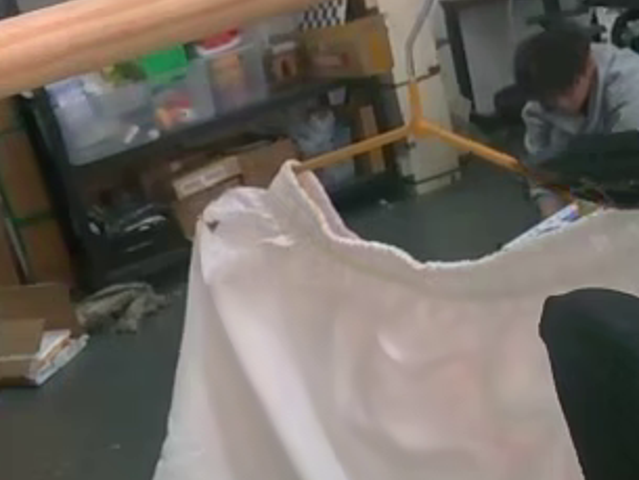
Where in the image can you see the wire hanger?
[453, 135]

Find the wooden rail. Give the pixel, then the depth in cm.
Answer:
[57, 32], 29.5 cm

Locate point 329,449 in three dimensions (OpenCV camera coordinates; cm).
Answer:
(0.4, 9.9, 39.5)

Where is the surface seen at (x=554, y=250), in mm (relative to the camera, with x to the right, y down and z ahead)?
(86, 4, 321)

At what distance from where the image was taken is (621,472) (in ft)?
0.304

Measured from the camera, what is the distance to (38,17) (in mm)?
296

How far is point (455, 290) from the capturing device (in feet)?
1.187

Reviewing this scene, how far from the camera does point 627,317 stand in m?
0.095

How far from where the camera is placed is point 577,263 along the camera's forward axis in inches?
12.53

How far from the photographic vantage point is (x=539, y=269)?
32.6cm

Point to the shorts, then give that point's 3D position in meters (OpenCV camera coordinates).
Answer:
(432, 443), at (0.049, 0.091, 0.377)

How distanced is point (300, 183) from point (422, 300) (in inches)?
3.07

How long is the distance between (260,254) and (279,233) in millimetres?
14

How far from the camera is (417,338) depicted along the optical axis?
0.375 meters

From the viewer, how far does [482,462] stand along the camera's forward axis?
1.210 feet
